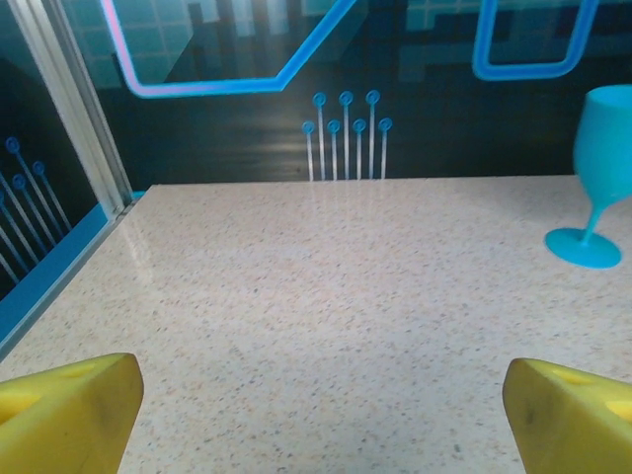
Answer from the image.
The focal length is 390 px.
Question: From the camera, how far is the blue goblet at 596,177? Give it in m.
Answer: 0.364

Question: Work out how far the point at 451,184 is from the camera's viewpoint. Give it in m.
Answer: 0.567

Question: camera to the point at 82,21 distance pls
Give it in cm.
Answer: 49.8

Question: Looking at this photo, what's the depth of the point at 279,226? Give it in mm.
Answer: 505

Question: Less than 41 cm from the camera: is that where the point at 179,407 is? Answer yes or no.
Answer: Yes

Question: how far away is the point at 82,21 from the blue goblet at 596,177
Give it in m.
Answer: 0.632

